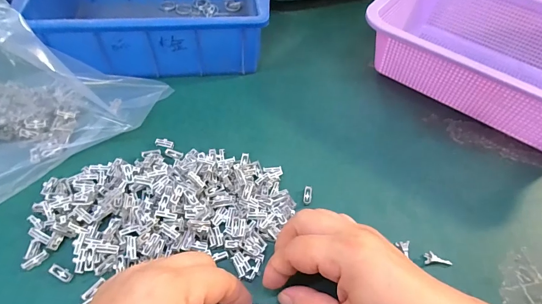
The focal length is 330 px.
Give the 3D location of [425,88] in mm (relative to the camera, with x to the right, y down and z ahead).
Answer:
(168, -70, 362)

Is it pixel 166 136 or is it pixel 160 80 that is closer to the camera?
pixel 166 136

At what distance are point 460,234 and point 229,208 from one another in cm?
19.1

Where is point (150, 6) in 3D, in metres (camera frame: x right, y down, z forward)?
(-0.166, -0.202, 0.458)

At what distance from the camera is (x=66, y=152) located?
0.29 metres

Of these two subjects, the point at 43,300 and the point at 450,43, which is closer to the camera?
the point at 43,300

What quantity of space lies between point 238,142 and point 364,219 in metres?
0.13

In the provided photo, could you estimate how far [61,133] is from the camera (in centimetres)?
30.7

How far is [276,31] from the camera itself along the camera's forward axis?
1.435 ft

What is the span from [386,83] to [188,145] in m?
0.23

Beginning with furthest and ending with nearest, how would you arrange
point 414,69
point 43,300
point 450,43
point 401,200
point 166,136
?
point 450,43, point 414,69, point 166,136, point 401,200, point 43,300

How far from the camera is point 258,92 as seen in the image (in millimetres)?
362

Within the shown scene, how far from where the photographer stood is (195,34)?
335mm

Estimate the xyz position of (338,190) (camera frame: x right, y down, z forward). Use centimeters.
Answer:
(6.0, 3.4, 29.3)

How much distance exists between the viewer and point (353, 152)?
1.044 ft

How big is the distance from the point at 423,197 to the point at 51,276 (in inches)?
11.68

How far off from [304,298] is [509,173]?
0.24 m

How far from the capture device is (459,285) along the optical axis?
24.7 centimetres

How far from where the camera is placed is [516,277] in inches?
9.92

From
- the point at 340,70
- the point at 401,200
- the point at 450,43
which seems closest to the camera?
the point at 401,200

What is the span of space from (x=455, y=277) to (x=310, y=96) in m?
0.21

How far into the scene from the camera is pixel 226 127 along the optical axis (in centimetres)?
32.8

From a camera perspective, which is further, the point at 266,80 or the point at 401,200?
the point at 266,80
